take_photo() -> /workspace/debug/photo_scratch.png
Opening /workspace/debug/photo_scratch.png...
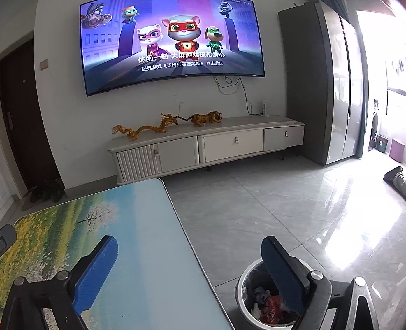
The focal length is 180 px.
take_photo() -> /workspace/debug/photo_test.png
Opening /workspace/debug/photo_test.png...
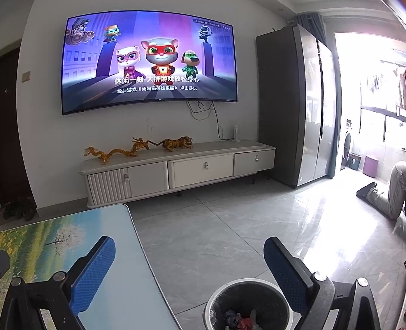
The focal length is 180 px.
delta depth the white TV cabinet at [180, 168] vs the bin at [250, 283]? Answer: about 0.92 meters
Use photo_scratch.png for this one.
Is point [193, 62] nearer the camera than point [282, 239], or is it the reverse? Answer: point [282, 239]
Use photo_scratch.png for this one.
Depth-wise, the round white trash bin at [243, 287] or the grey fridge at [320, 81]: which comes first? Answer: the round white trash bin
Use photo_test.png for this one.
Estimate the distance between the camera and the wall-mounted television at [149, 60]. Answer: about 1.20 meters
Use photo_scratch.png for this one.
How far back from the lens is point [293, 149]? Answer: about 1.90 meters
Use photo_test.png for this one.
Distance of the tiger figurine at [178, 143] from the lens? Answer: about 1.45 meters
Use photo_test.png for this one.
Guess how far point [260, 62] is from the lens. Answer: about 1.77 meters
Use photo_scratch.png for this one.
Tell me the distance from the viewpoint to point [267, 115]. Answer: about 1.76 meters
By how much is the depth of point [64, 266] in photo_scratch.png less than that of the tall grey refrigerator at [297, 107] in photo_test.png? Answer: 1.28 meters
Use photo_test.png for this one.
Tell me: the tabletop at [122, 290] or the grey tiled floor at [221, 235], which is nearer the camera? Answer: the tabletop
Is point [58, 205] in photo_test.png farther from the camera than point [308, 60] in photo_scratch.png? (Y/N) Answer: N
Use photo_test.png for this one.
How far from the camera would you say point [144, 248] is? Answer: about 0.90 meters
